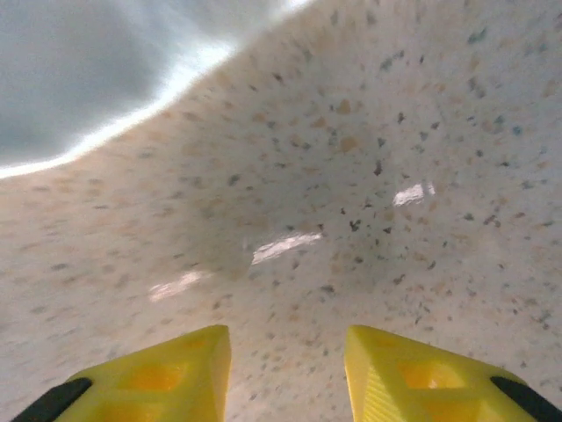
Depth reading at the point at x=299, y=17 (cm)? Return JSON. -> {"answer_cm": 7.0}
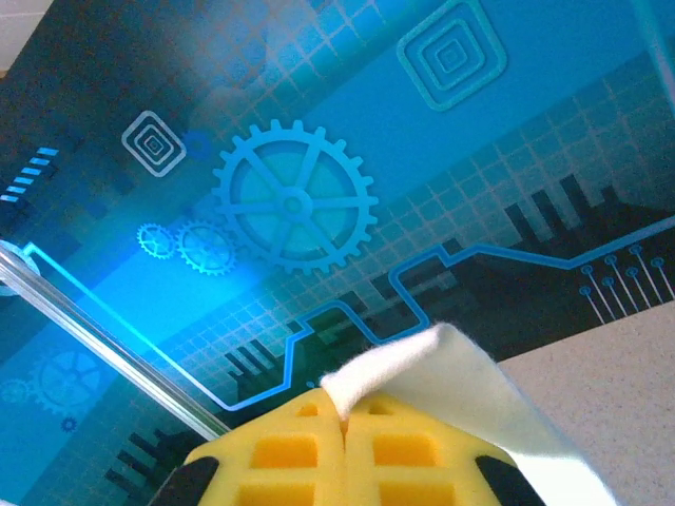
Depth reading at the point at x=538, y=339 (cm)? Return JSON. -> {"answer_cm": 76.5}
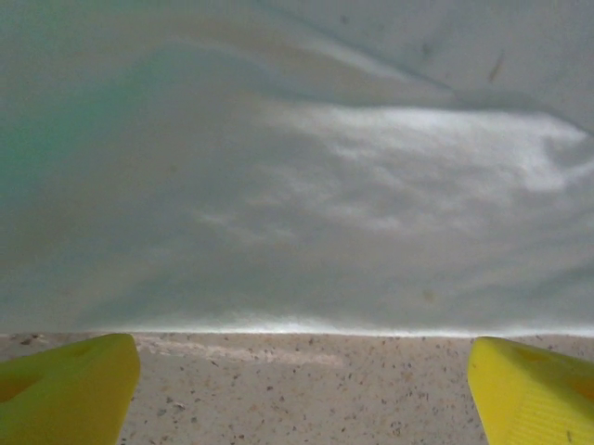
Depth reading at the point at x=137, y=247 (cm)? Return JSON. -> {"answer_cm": 13.4}
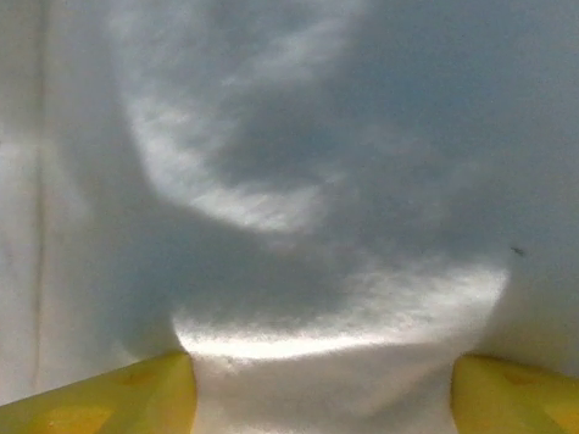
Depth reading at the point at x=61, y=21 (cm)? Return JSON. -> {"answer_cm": 7.6}
